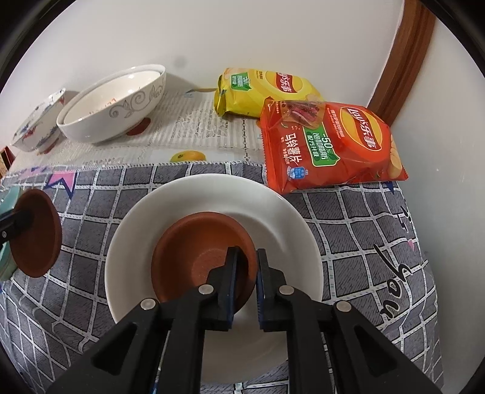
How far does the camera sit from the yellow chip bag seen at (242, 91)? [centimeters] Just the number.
21.4
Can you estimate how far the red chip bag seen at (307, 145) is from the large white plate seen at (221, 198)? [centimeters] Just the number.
9.5
